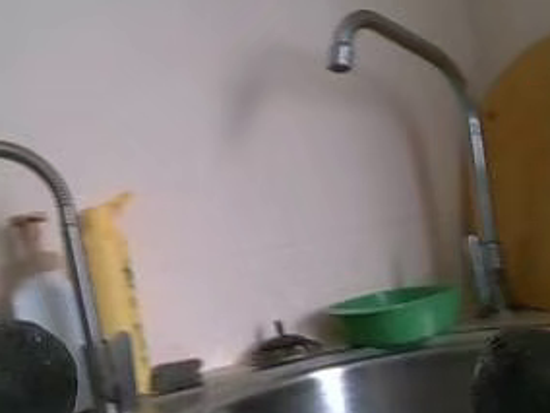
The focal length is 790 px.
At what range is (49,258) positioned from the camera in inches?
27.69

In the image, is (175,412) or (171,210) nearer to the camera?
(175,412)

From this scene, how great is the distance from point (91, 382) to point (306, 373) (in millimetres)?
206

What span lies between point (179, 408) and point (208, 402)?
0.093 feet

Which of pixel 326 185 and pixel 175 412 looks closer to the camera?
pixel 175 412

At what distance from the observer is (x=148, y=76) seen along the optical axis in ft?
2.660

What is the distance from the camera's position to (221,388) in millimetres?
730

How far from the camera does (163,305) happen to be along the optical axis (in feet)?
2.585

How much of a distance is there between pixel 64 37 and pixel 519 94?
18.75 inches

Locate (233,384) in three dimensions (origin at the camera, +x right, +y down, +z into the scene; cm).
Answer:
(-4.0, 16.8, 73.1)

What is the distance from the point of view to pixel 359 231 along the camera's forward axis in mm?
876

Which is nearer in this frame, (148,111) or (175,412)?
(175,412)

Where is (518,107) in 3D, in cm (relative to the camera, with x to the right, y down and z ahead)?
(25.5, -10.3, 86.1)

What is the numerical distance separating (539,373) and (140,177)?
724 mm

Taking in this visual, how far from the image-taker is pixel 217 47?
838 mm

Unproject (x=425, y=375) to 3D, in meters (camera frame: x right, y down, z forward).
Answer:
(0.141, 0.160, 0.746)

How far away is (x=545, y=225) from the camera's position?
2.692 ft

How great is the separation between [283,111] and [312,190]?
0.090 m

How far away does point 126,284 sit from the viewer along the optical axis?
28.94 inches

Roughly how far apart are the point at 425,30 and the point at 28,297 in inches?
21.11

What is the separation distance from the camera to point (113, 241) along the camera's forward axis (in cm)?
73.4
